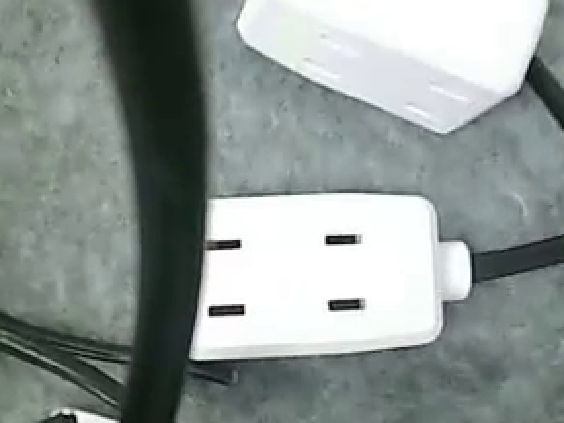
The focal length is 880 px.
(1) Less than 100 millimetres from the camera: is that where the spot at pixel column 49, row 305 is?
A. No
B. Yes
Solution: A. No
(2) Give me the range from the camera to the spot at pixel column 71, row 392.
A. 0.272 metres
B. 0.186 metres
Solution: B. 0.186 metres
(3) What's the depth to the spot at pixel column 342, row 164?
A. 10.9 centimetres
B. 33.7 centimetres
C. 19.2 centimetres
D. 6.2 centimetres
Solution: C. 19.2 centimetres
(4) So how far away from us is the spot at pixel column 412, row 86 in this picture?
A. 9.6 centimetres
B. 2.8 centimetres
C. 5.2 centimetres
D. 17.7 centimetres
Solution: D. 17.7 centimetres
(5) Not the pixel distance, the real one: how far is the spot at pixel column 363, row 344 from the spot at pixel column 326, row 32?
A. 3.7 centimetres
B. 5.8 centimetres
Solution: B. 5.8 centimetres
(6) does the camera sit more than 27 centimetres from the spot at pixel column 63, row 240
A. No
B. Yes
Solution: A. No
